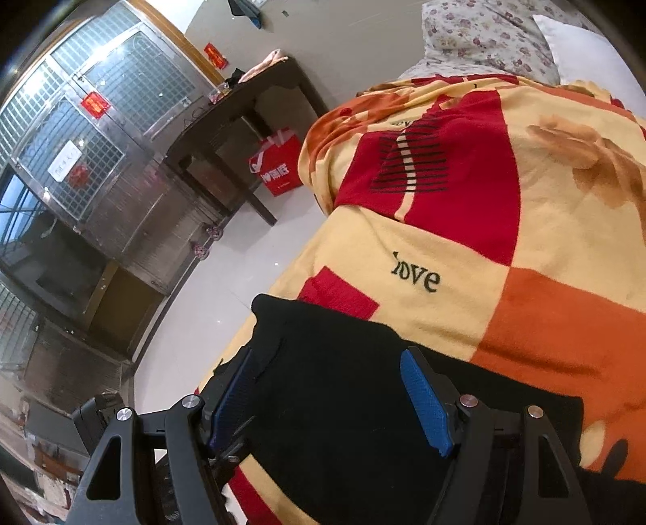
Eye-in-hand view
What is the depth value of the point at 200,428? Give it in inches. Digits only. 2.4
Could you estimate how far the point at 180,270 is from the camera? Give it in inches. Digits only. 76.5
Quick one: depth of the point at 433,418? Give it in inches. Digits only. 2.6
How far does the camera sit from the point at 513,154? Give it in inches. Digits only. 6.1
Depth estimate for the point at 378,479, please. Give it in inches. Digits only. 5.2
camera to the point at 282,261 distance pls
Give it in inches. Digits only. 49.3
